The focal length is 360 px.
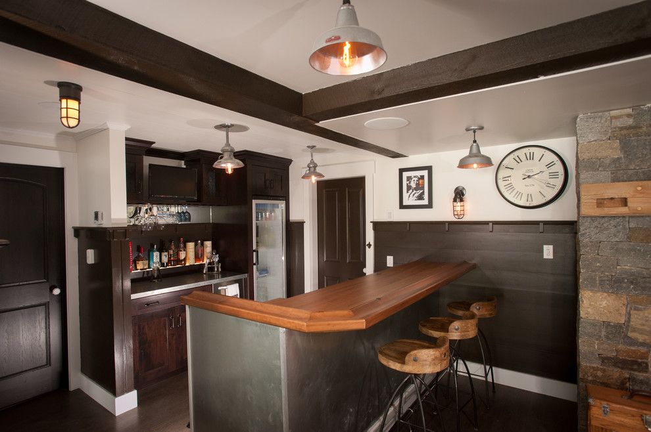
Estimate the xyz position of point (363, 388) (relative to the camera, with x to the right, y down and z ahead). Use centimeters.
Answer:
(26, 115, 242)

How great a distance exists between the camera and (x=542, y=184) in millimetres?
3283

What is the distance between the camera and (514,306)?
3.43 metres

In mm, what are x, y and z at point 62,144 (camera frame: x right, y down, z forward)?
(-2437, -668, 3365)

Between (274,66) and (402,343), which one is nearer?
(274,66)

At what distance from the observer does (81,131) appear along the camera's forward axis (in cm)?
317

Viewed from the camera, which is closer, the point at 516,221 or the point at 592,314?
the point at 592,314

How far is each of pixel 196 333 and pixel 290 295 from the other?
2832 millimetres

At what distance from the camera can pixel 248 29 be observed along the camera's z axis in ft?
4.93

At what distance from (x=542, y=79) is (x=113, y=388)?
12.2 feet

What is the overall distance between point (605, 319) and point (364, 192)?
265 centimetres

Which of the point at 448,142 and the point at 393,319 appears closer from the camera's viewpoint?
the point at 393,319

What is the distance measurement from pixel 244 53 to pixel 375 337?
1975mm

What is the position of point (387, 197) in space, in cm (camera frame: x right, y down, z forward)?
(72, -21, 422)

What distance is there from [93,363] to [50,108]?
86.9 inches

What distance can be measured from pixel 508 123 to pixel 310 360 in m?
2.19

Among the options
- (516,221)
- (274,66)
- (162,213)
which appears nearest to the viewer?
(274,66)

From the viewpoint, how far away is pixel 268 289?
4.84m

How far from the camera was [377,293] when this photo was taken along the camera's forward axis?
7.23 feet

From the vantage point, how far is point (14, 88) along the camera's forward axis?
2082mm

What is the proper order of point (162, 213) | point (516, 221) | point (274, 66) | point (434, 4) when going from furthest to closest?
point (162, 213), point (516, 221), point (274, 66), point (434, 4)

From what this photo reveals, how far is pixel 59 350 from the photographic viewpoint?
3.38 meters

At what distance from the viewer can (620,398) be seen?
215cm
